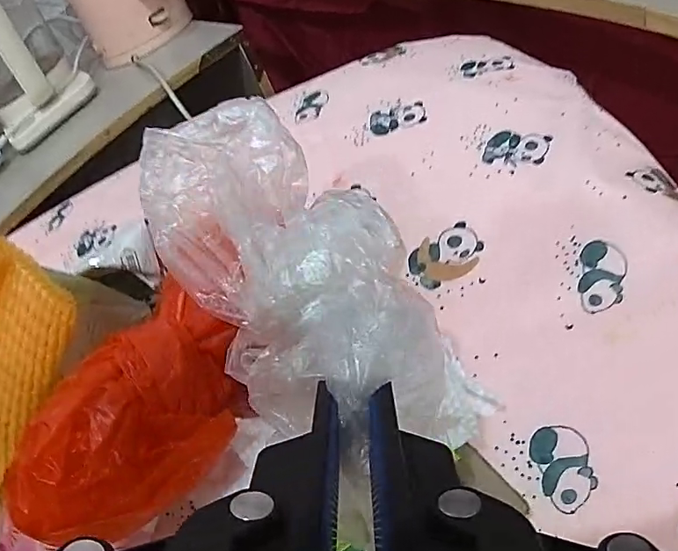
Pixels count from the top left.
Estimate the true distance between the spot at pixel x=604, y=76 and the orange plastic bag near x=121, y=447. (Unit: metres) -> About 0.477m apart.
From the camera, how far is the spot at pixel x=127, y=11, in metres? -> 0.627m.
The spot at pixel x=673, y=0 is further than the orange plastic bag near x=121, y=447 by how much, in metres? -> That's about 0.121m.
What's the depth to the spot at pixel x=411, y=77, in metres? -> Maybe 0.339m.
camera to the spot at pixel x=317, y=181 distance pls
(Unit: metres) -> It's roughly 0.309m from the lens.
Give me the depth of the spot at pixel x=604, y=76. (Unit: metres) -> It's roughly 0.432m from the lens.
